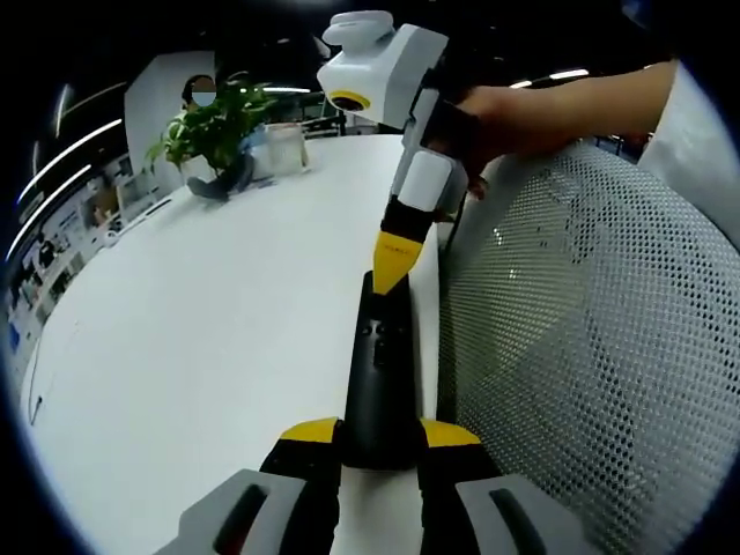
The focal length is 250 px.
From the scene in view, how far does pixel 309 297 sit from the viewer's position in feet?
0.675

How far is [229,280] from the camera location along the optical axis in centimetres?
22.7

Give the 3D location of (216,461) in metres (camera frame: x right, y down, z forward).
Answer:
(-0.104, 0.104, 0.099)

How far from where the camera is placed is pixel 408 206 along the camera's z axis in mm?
117

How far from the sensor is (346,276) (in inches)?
8.86

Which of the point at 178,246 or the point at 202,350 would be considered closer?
the point at 202,350

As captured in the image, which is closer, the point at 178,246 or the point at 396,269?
the point at 396,269

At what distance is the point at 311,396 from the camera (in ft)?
0.460

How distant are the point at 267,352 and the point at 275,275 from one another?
3.65 inches

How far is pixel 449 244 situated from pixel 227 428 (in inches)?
9.41

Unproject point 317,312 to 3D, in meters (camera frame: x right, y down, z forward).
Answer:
(-0.053, 0.014, 0.193)

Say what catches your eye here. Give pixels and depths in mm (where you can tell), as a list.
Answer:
- black remote control (378,357): 128 mm
- glass jar (283,148)
- potted plant (215,133): 387 mm

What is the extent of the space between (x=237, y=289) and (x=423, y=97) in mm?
227

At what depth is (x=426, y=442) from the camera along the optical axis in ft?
0.265

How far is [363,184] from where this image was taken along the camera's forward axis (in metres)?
0.427

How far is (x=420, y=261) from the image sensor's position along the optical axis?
0.234 metres

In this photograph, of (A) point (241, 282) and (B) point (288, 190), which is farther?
(B) point (288, 190)
